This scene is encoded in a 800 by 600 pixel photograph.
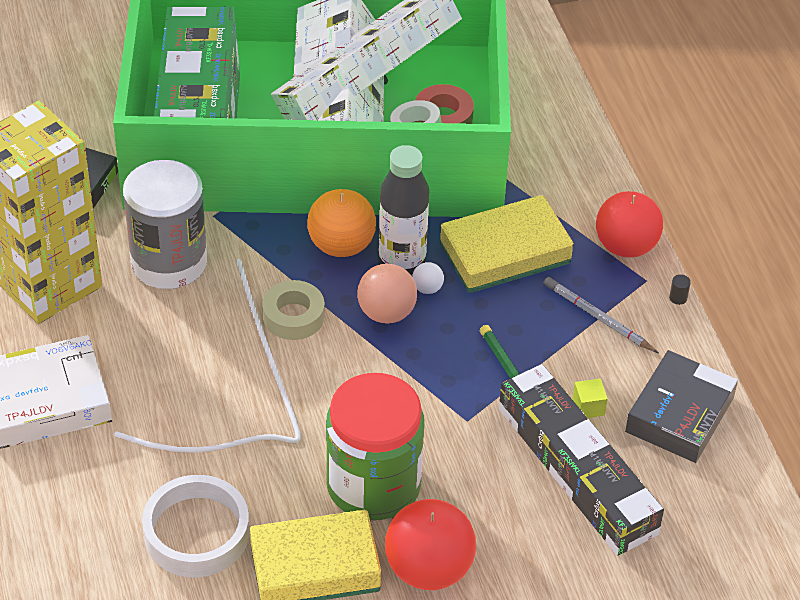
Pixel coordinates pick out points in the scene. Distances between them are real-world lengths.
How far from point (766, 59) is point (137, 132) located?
1.864m

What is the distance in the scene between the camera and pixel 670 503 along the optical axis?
1.858 m

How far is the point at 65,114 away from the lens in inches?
85.16

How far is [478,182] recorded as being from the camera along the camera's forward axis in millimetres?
2044

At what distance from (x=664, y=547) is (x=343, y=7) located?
0.673 meters

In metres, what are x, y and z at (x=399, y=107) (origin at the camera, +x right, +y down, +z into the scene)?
(-0.001, -0.197, 2.127)

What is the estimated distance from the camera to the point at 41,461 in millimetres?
1871

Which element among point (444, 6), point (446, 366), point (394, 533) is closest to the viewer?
point (394, 533)

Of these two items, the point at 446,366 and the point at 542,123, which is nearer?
the point at 446,366

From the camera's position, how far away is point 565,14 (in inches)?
144.78

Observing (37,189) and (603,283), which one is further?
(603,283)

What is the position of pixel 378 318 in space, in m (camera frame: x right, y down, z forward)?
(-0.020, 0.017, 1.961)

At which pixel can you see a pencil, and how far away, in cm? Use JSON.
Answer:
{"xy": [598, 314], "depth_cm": 199.1}

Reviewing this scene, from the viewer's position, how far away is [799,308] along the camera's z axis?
10.628 ft

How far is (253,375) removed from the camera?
1.942 meters

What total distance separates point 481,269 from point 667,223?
140.3 centimetres

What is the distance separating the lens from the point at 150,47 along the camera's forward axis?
7.248 ft

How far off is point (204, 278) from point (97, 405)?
7.91 inches
